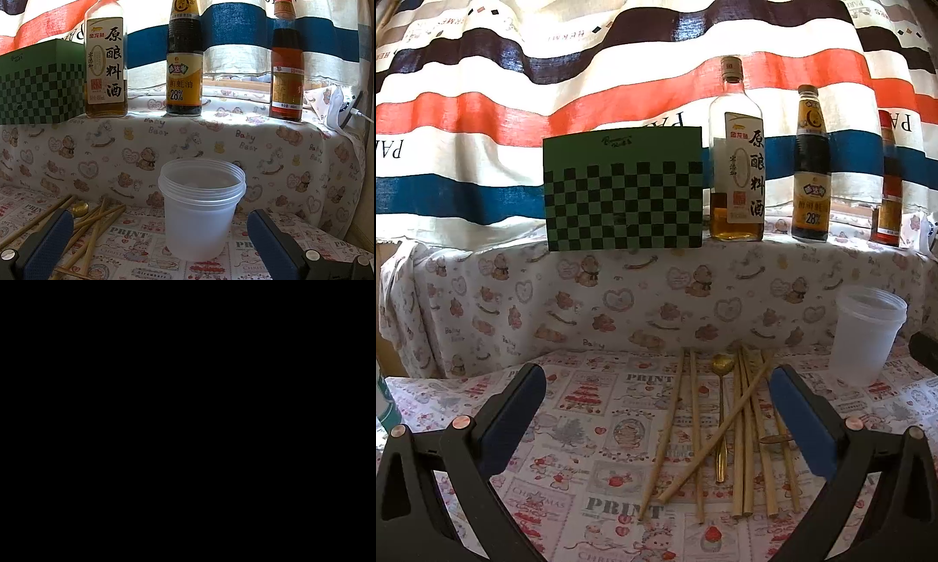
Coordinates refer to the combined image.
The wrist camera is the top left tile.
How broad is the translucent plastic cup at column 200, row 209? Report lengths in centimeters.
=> About 7.5 centimeters across.
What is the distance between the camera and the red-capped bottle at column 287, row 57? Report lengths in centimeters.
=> The camera is 27.7 centimeters from the red-capped bottle at column 287, row 57.
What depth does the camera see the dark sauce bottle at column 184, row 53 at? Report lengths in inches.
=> The depth is 11.5 inches.
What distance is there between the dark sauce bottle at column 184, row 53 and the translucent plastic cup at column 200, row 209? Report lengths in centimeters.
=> roughly 22.8 centimeters
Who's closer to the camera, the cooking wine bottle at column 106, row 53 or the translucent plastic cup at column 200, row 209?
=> It's the translucent plastic cup.
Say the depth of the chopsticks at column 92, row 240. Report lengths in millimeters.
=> Approximately 245 millimeters.
